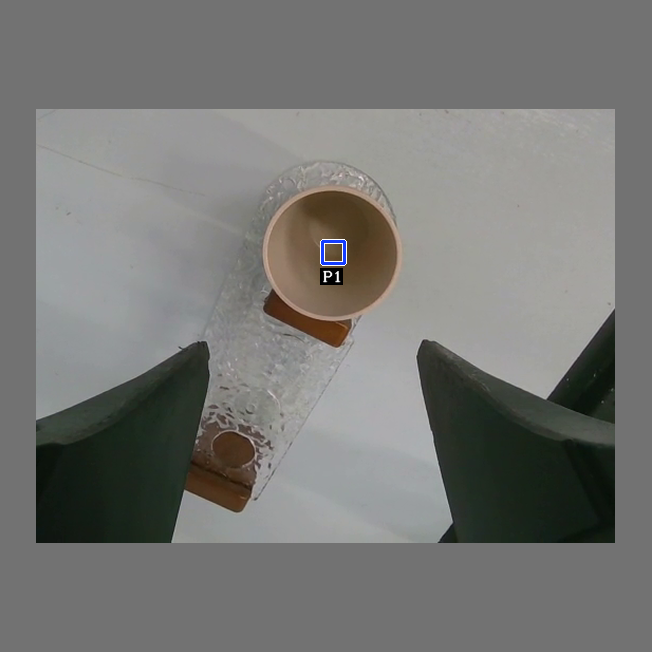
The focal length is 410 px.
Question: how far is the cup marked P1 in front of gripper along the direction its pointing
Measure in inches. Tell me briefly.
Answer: The cup marked P1 is 6.3 in ahead.

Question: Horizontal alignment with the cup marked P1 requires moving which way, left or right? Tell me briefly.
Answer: Pretty sure it's right.

